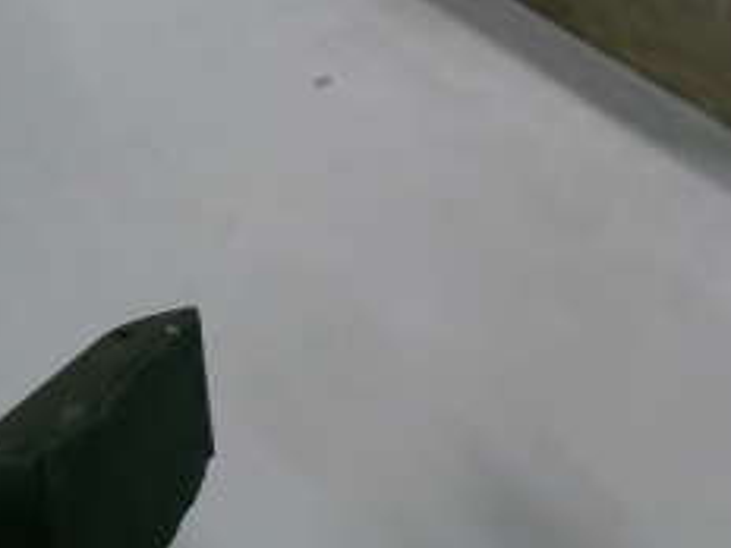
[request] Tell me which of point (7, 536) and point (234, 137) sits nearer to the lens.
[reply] point (7, 536)
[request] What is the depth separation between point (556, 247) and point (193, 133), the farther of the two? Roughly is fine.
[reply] roughly 3 cm
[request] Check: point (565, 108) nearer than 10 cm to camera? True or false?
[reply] false
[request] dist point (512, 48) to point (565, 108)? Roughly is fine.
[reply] roughly 3 cm
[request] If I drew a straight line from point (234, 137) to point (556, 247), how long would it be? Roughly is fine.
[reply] roughly 11 cm
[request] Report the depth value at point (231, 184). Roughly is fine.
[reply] roughly 21 cm
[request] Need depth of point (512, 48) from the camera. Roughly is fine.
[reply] roughly 23 cm
